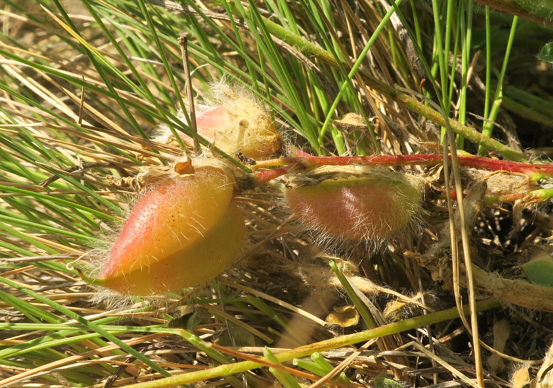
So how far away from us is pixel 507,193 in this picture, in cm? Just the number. 11.1
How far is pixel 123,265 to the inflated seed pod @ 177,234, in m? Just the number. 0.008
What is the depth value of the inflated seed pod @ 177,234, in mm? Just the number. 97
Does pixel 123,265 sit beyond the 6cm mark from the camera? Yes.
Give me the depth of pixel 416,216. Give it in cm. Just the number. 10.9
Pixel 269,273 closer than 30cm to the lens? Yes.
